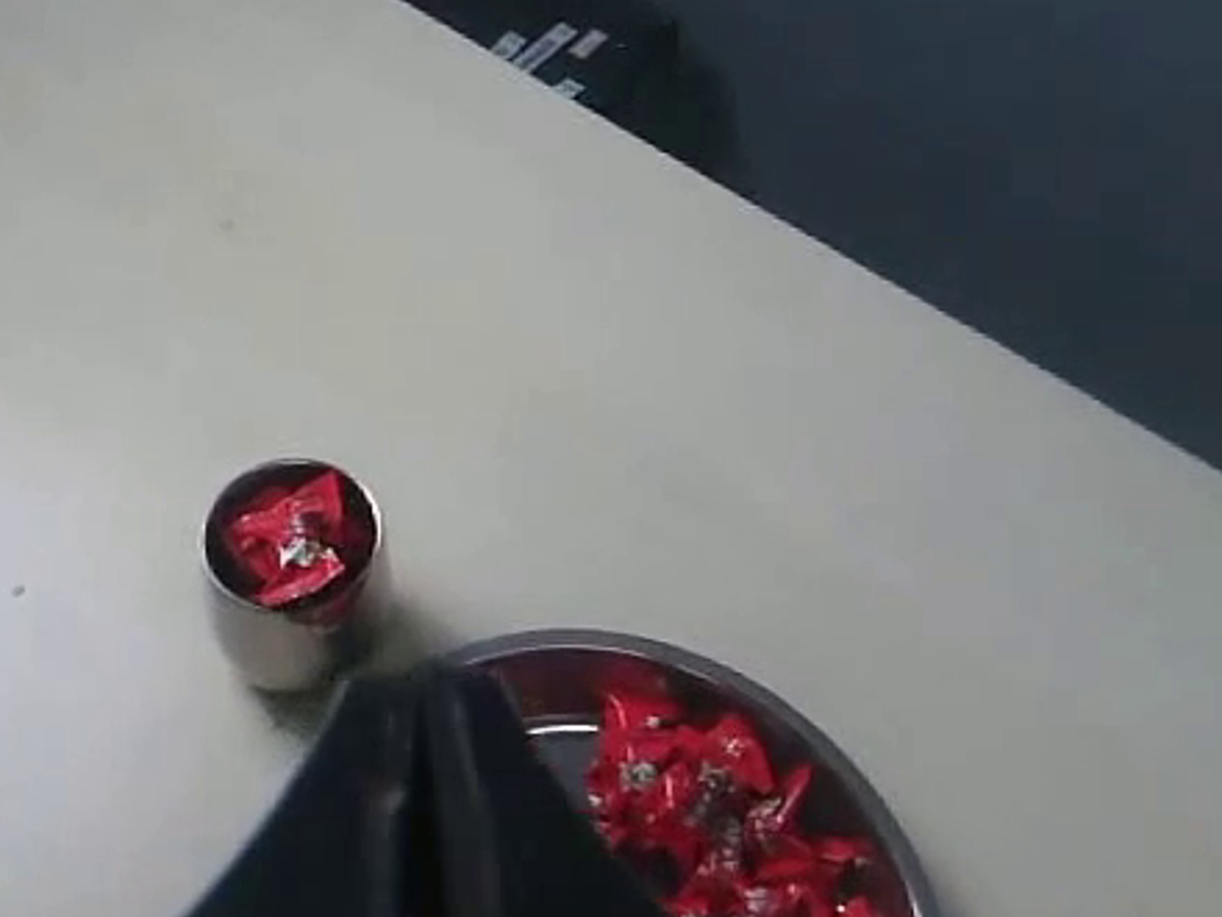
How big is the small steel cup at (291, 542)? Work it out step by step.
Real span: about 8.7 cm
Edge pixels: (282, 459), (308, 688)
Span in the image = sqrt((308 - 282)^2 + (688 - 459)^2) = 230 px
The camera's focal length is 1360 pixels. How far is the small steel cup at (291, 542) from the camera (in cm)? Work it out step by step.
Distance = focal length * real span / span in the image = 1360 * 8.7 / 230 = 51.4 cm
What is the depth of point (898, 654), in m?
0.560
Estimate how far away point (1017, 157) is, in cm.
96.7
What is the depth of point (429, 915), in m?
0.097
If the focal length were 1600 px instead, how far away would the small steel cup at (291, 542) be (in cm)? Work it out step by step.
Distance = focal length * real span / span in the image = 1600 * 8.7 / 230 = 60.5 cm
